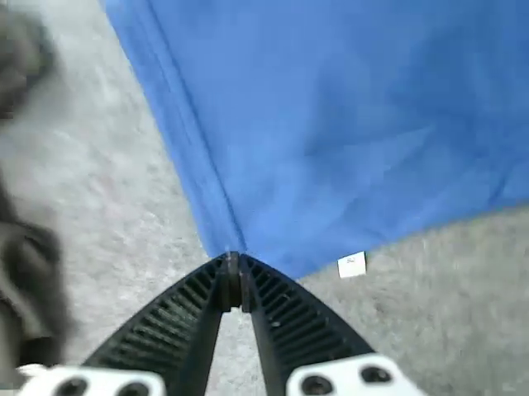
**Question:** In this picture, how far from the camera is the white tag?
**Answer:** 19.3 cm.

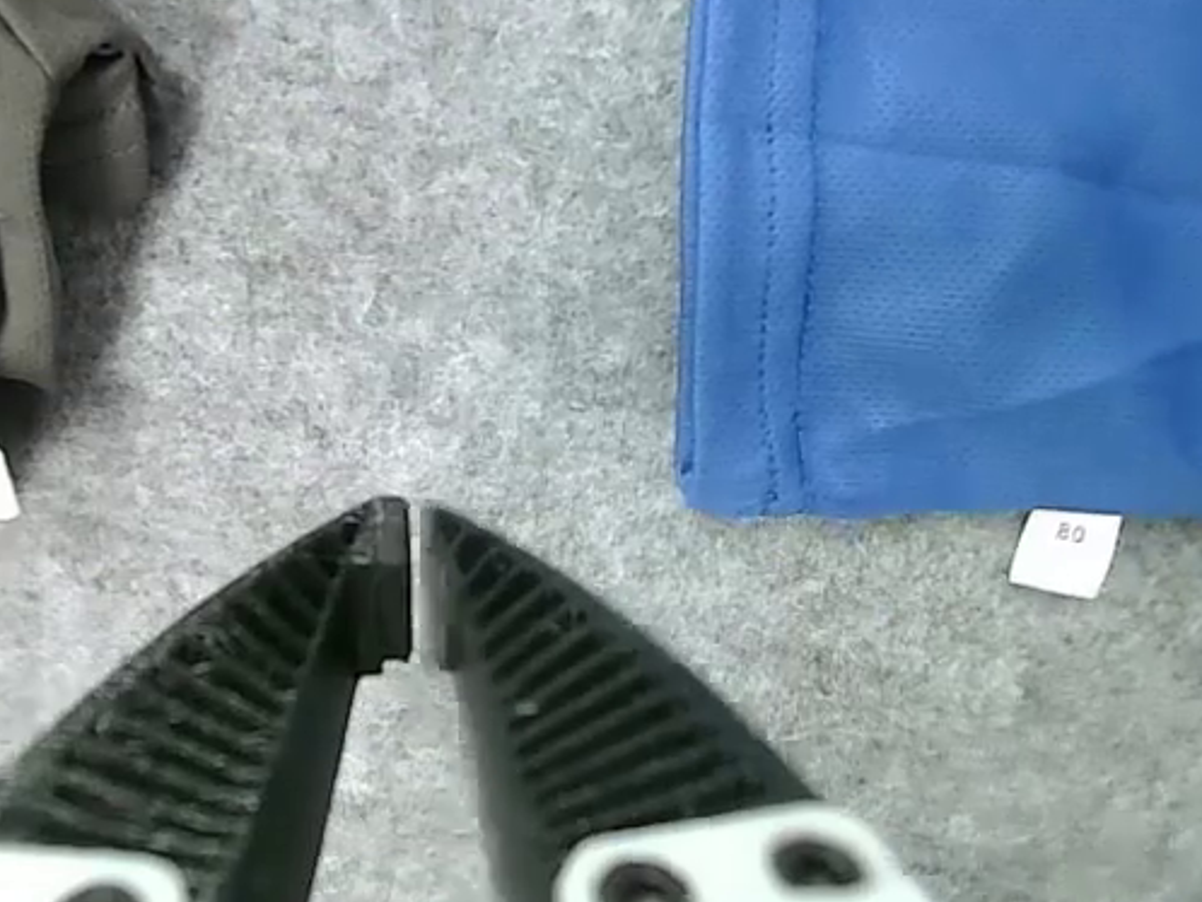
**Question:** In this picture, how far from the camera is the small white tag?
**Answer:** 18.7 cm.

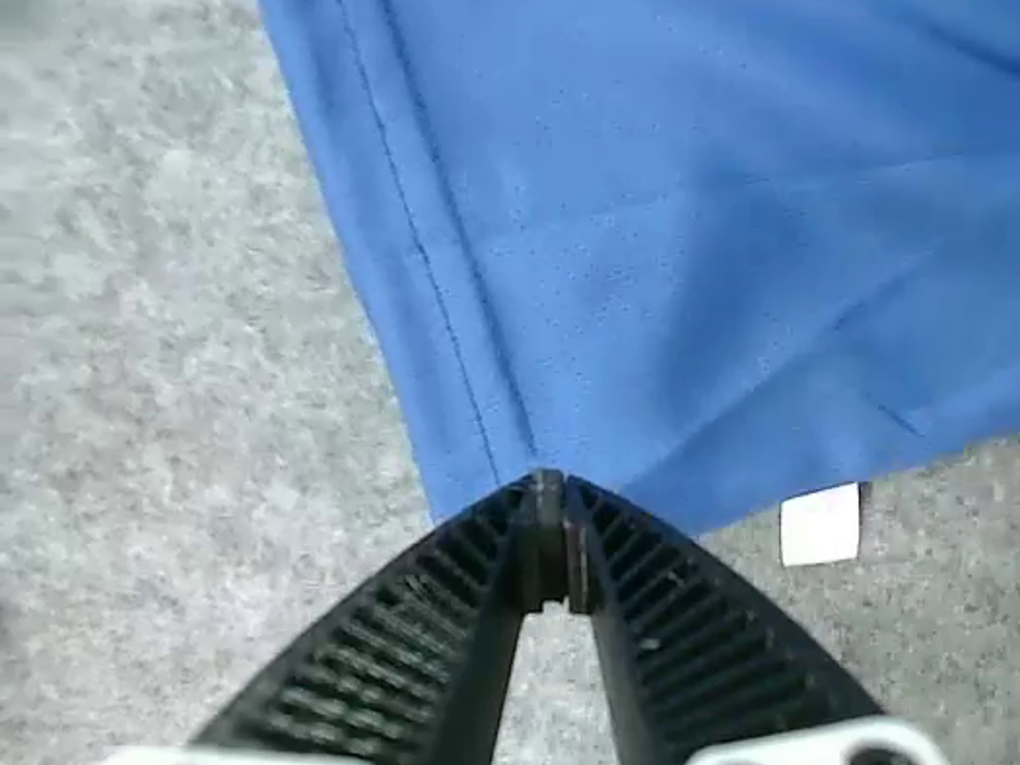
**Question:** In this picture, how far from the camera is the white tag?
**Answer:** 16.4 cm.

